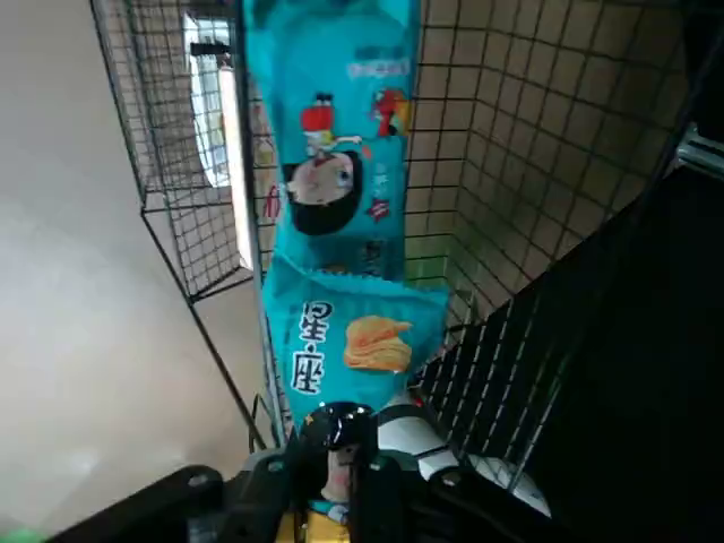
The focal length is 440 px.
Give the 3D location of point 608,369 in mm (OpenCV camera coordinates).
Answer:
(397, 156, 706)

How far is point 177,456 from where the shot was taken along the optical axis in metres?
0.76

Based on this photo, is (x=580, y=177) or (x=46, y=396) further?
(x=580, y=177)

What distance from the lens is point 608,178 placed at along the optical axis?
72.4 centimetres

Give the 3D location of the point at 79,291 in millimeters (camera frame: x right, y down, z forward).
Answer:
(-350, 22, 536)

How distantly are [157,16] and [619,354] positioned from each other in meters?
0.77

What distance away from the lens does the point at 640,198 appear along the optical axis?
764 millimetres

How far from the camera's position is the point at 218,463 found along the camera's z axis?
809 millimetres

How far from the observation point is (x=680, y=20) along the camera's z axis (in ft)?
1.99

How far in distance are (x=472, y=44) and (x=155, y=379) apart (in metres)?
0.63

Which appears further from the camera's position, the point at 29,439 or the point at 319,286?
the point at 29,439

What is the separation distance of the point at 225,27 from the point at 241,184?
176mm

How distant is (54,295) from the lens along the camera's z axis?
0.53 meters

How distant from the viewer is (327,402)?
127 mm

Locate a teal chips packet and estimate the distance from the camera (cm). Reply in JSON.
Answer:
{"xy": [338, 344], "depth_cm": 12.7}

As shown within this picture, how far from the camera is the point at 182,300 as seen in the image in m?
0.59

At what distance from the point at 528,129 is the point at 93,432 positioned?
0.79m

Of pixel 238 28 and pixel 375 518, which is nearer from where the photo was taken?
pixel 375 518
